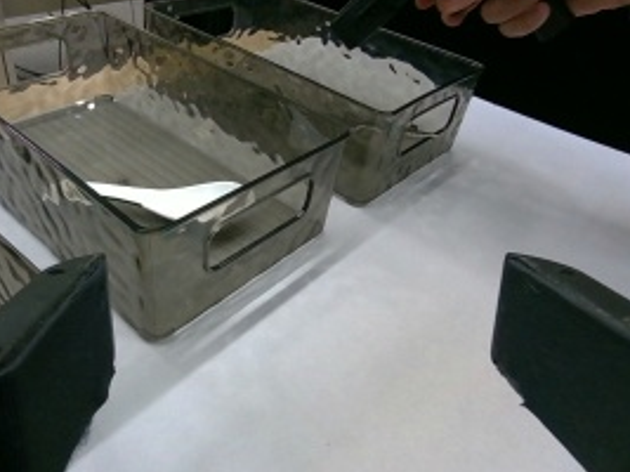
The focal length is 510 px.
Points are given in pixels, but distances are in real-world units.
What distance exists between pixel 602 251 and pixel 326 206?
8.34 inches

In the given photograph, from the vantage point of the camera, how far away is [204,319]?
0.914 ft

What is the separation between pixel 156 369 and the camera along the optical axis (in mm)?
248

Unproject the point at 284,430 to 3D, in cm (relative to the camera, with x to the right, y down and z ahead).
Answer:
(-1.5, 9.1, 23.6)

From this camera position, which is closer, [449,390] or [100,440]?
[100,440]

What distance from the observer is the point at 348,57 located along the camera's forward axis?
20.20 inches

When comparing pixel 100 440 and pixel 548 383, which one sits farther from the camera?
pixel 100 440

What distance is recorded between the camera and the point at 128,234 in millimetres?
217

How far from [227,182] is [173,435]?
0.606ft

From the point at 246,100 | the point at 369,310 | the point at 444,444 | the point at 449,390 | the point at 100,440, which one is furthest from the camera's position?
the point at 246,100

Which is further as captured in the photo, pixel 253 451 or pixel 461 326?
pixel 461 326

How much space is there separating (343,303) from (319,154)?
8.8 cm

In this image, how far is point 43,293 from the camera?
7.3 cm

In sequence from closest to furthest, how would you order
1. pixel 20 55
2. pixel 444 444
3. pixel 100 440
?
1. pixel 100 440
2. pixel 444 444
3. pixel 20 55

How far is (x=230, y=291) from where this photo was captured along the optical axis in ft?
0.948

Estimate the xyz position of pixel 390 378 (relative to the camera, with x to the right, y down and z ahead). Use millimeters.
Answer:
(39, 74, 270)

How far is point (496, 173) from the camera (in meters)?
0.458

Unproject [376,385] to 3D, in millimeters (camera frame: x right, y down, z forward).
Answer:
(31, 77, 265)

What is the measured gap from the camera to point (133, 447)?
215 millimetres

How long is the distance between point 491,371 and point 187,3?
0.416m

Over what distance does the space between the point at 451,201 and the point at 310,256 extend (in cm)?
13.9

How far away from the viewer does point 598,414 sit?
75mm

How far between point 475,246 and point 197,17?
34.4cm
